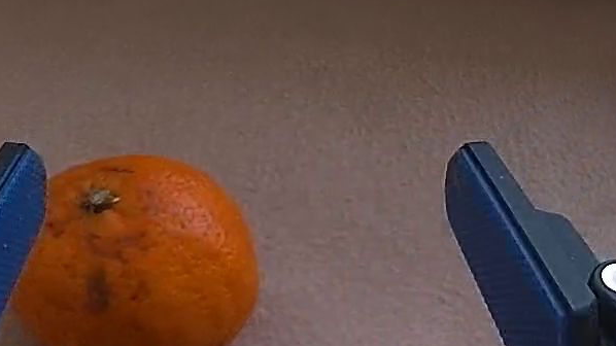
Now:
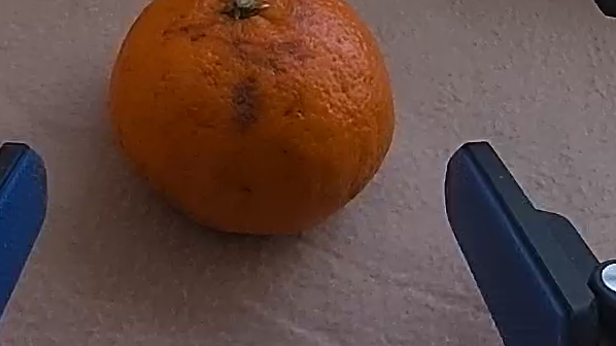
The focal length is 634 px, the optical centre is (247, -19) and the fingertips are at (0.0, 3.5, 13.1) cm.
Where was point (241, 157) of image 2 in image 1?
[101, 333]
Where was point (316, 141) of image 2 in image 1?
[164, 317]
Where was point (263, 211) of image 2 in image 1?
out of view
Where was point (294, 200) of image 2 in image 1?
out of view
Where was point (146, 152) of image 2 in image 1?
[33, 324]
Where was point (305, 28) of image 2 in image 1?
[150, 218]
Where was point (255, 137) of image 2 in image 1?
[109, 317]
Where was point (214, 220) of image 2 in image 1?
out of view
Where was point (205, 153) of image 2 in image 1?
[71, 330]
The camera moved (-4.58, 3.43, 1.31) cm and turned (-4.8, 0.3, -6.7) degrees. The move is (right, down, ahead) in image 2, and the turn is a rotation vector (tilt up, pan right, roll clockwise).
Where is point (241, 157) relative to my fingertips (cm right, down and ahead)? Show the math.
In image 1: (101, 333)
Lens distortion: too large to triangulate
Estimated depth ≈ 13.4 cm
Right of the camera = (x - centre x) * depth / focal length = (241 - 247) * 13.4 / 634 = -0.1 cm
Down from the camera = (y - centre y) * depth / focal length = (157 - (-19)) * 13.4 / 634 = 3.7 cm
Offset = (right, down, depth) - fingertips = (-0.1, 3.7, 13.4) - (0.0, 3.5, 13.1) = (-0.1, 0.2, 0.3) cm
Between the fingers? yes
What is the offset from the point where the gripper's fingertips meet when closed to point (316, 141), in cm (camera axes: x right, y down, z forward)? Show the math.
In image 1: (164, 317)
Lens distortion: too large to triangulate
Estimated depth ≈ 13.6 cm
Right of the camera = (x - centre x) * depth / focal length = (316 - 247) * 13.6 / 634 = 1.5 cm
Down from the camera = (y - centre y) * depth / focal length = (141 - (-19)) * 13.6 / 634 = 3.4 cm
Offset = (right, down, depth) - fingertips = (1.5, 3.4, 13.6) - (0.0, 3.5, 13.1) = (1.5, -0.1, 0.5) cm
Between the fingers? maybe
